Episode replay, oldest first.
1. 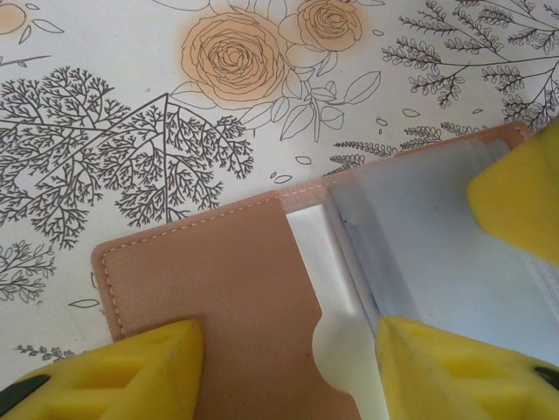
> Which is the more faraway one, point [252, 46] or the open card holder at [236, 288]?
point [252, 46]
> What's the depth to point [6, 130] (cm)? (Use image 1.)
11
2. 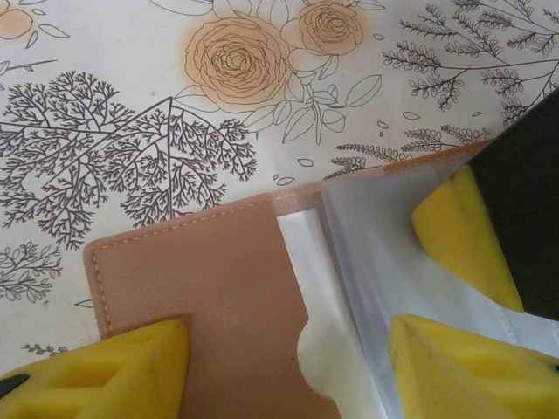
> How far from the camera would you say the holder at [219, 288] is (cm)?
11
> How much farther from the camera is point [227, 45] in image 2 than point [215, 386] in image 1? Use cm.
3
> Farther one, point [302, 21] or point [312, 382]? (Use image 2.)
point [302, 21]
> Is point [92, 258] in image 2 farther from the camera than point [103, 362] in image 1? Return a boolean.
true
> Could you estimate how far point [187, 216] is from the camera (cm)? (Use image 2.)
11
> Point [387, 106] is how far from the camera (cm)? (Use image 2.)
13
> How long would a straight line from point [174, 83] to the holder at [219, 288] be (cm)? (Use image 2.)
7
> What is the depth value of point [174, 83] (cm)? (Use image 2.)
12
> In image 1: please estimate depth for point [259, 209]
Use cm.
11
